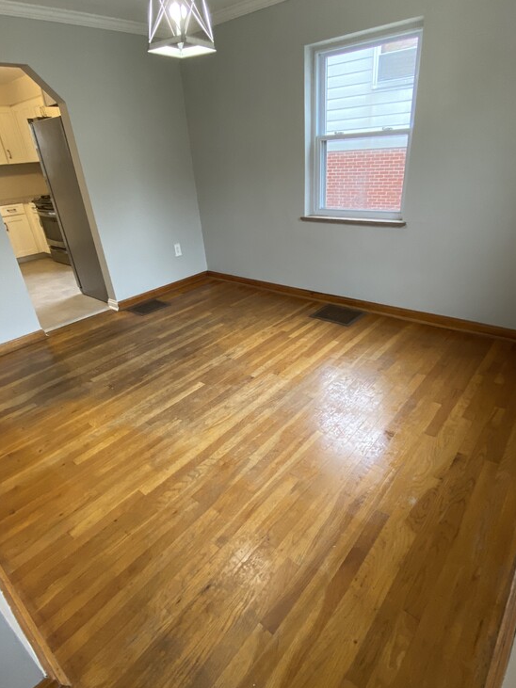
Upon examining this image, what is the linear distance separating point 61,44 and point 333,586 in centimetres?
407

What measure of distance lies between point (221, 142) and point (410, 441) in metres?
3.31

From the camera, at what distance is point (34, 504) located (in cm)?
174

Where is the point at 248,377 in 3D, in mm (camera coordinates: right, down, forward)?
(-67, 229, 2562)

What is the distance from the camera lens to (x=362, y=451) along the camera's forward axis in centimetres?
188

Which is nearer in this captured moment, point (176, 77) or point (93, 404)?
point (93, 404)

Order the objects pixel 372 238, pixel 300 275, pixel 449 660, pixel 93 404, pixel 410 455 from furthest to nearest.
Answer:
pixel 300 275 > pixel 372 238 > pixel 93 404 > pixel 410 455 > pixel 449 660

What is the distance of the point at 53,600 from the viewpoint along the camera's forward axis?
1.34 m

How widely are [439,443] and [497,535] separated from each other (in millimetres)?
496

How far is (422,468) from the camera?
1.75 metres

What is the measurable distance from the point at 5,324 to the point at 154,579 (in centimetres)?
274

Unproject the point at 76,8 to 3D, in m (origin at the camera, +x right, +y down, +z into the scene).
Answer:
(-1.36, -2.53, 2.86)

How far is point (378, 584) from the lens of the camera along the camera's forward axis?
131cm

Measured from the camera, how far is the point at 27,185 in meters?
5.95

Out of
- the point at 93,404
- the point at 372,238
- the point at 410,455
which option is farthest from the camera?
the point at 372,238

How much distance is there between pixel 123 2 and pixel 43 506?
3.46m

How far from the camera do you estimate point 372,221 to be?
3.06 meters

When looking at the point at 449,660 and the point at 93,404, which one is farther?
the point at 93,404

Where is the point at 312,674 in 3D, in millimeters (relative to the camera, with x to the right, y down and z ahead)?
(158, 967, 1100)

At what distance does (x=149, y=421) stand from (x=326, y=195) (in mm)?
2477

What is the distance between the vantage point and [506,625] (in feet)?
3.80

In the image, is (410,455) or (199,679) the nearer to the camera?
(199,679)

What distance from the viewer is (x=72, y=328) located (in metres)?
3.59
